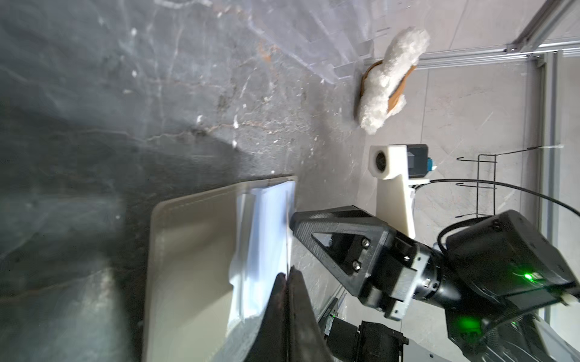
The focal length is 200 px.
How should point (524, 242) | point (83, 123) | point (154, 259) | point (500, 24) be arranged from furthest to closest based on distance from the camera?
1. point (500, 24)
2. point (524, 242)
3. point (154, 259)
4. point (83, 123)

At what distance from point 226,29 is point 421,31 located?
0.45m

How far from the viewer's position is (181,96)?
0.325 ft

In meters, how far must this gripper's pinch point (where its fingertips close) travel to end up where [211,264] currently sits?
0.06

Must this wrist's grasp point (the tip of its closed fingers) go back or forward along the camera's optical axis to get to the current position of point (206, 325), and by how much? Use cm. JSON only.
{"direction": "forward", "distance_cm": 3.3}

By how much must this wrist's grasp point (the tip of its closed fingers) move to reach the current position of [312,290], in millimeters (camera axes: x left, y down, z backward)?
(-38, 129, -236)

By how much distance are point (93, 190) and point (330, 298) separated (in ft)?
1.63

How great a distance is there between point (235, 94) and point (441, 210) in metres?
0.75

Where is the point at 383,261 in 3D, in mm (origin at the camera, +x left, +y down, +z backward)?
(-82, 72, -177)

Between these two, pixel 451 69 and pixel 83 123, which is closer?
pixel 83 123

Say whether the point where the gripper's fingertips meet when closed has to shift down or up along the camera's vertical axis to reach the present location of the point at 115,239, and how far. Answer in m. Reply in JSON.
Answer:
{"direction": "up", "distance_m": 0.025}

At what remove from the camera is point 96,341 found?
79mm

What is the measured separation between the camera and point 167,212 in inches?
3.83

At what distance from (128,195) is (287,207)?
0.14 meters

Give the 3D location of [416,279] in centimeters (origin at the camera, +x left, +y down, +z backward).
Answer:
(-10.3, 8.1, -16.5)

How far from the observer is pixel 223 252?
0.13 m

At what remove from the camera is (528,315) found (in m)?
0.18

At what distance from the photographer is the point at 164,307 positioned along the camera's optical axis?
10.1 cm

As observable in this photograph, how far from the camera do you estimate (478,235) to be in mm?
179

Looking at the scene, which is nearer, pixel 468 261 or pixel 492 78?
pixel 468 261

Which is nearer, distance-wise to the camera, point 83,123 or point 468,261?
point 83,123

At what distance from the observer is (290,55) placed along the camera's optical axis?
0.615 ft

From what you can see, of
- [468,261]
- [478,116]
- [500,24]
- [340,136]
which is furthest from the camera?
[478,116]

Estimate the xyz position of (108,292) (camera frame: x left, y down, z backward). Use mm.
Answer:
(72, 45, -81)

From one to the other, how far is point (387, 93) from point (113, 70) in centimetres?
52.5

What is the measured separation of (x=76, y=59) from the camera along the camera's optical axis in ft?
0.22

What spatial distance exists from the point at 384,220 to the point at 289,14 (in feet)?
0.64
